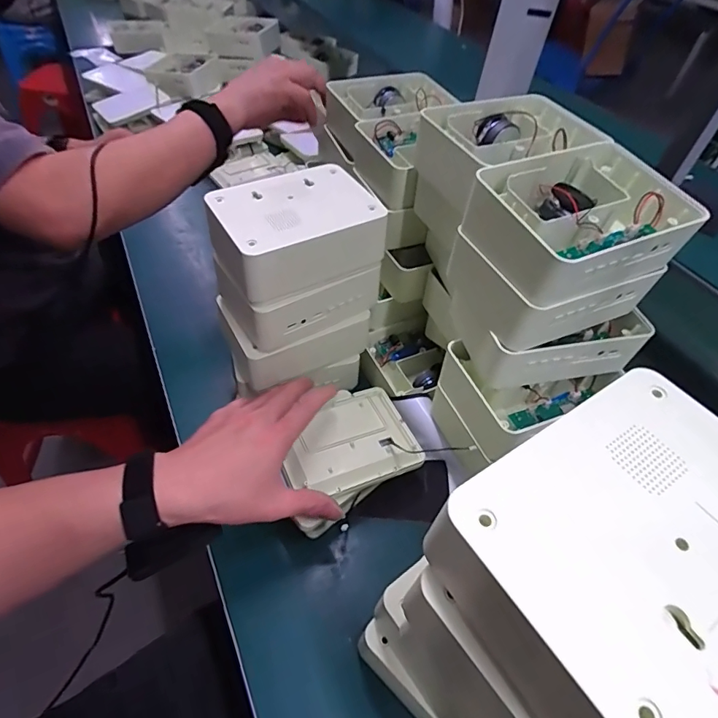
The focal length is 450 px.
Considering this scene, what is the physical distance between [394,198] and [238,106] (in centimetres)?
21.4

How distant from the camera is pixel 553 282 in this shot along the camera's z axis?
11.71 inches

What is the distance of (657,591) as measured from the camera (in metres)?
0.164

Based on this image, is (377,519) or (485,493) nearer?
(485,493)

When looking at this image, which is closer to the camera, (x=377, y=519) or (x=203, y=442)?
(x=203, y=442)

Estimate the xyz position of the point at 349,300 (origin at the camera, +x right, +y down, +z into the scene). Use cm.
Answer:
(-0.9, -5.8, 45.0)

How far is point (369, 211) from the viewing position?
0.403 meters

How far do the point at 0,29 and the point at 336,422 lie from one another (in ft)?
8.779

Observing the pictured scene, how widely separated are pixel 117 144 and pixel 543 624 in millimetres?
544

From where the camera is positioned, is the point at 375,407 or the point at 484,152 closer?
the point at 484,152

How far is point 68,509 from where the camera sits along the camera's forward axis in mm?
317

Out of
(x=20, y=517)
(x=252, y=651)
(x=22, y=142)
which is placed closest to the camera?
(x=20, y=517)

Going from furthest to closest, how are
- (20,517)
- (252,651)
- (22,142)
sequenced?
(22,142), (252,651), (20,517)

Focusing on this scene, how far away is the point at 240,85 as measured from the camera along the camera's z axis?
1.766ft

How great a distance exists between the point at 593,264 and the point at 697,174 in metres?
0.967

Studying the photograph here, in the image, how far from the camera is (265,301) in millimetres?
390

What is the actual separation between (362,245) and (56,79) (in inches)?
78.50

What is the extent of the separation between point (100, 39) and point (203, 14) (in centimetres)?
42.3

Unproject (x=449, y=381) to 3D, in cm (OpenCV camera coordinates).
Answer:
(8.7, 2.2, 43.6)

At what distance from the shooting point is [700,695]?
0.474 feet

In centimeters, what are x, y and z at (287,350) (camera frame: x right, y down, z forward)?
(-7.0, -0.8, 44.5)

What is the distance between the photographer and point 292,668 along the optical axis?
0.381m

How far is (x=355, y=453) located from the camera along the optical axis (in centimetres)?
43.4
